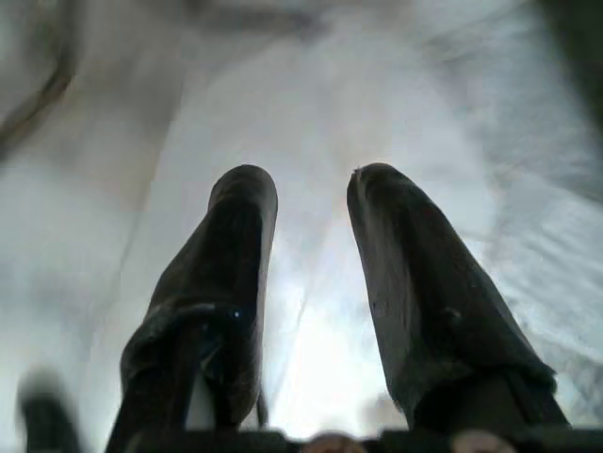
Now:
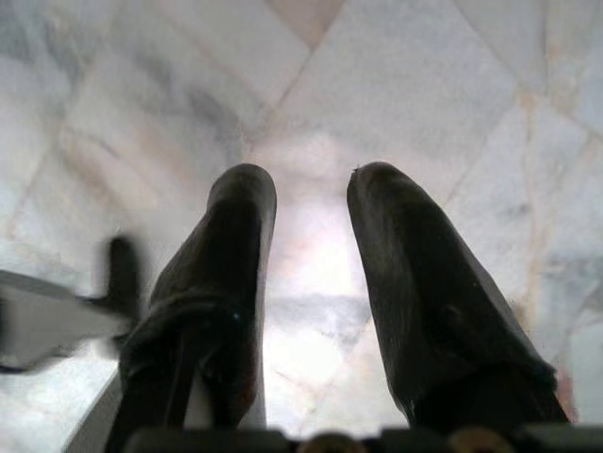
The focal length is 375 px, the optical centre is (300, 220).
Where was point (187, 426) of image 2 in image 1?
on the gripper
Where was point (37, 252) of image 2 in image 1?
out of view
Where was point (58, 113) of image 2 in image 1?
out of view
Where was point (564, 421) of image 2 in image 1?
on the gripper
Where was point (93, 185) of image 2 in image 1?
out of view
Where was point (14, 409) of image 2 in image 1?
out of view
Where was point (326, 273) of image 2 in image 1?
hidden
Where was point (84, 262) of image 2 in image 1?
out of view
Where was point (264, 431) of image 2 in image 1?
on the gripper
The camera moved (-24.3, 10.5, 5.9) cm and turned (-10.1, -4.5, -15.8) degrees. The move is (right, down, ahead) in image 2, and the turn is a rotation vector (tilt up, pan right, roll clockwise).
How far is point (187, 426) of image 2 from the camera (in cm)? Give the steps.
Match in image 1: it moves with the camera, so can't triangulate
Depth ≈ 7.6 cm
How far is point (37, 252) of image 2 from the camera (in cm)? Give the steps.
Match in image 1: out of view, so can't triangulate
Depth ≈ 61.7 cm
